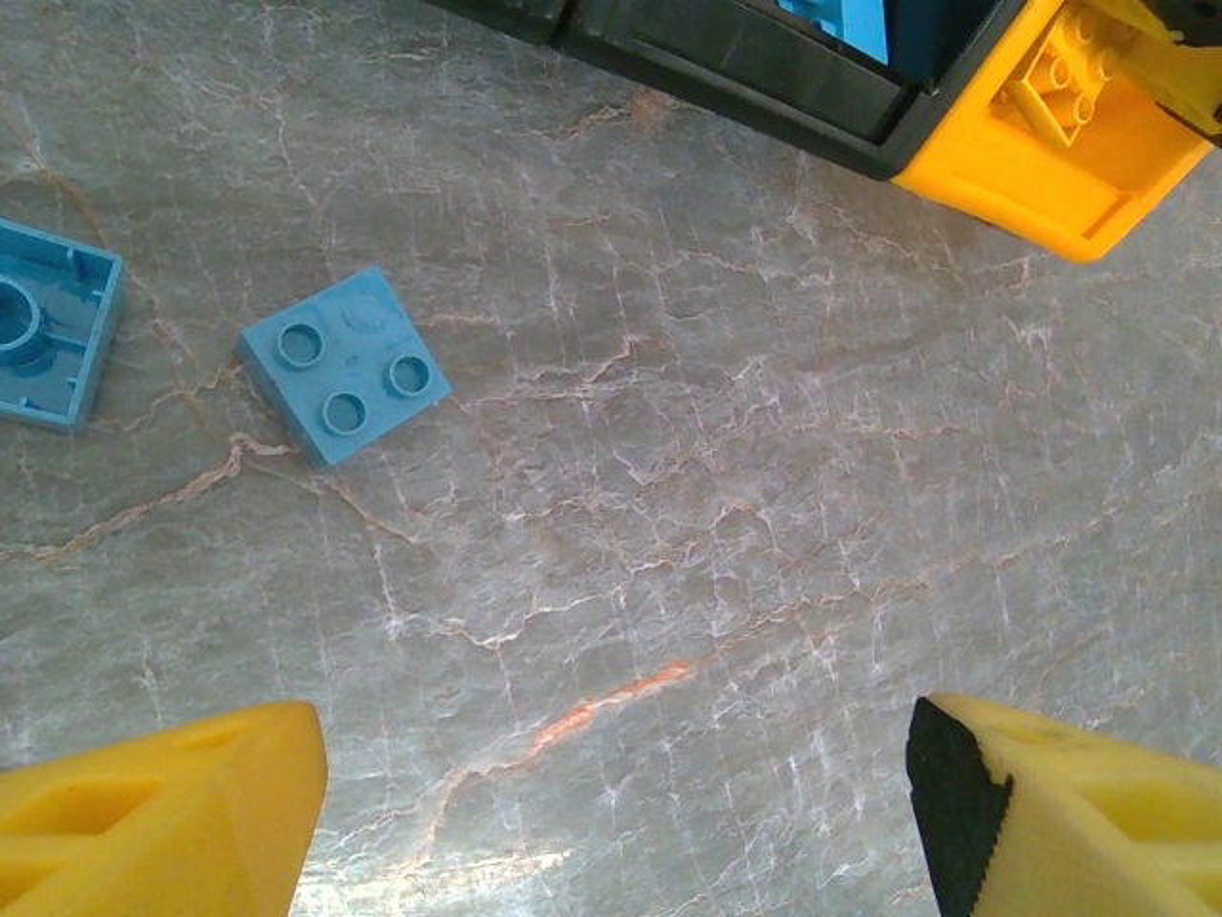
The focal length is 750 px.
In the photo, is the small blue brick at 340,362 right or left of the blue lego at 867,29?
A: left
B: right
A
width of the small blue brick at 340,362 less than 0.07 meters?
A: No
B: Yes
B
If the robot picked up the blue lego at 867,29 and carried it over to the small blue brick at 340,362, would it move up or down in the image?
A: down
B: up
A
